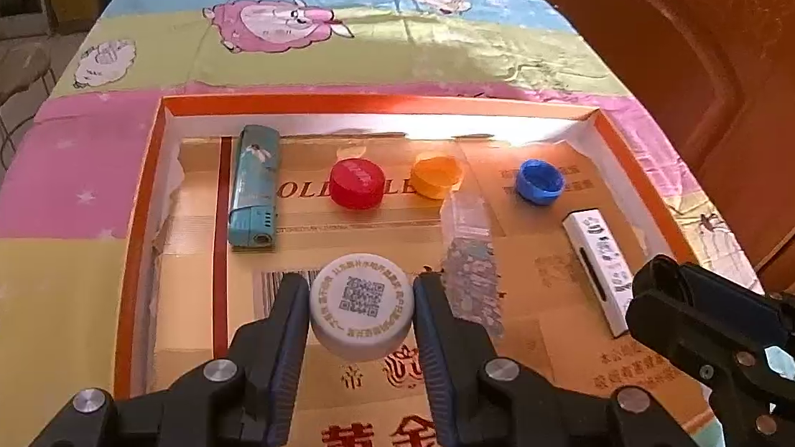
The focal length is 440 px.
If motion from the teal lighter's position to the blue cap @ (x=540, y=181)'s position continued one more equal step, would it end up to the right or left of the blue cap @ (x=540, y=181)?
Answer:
Right
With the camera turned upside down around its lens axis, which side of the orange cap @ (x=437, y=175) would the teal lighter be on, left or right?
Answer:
Right
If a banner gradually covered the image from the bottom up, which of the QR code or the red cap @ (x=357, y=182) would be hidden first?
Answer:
The QR code
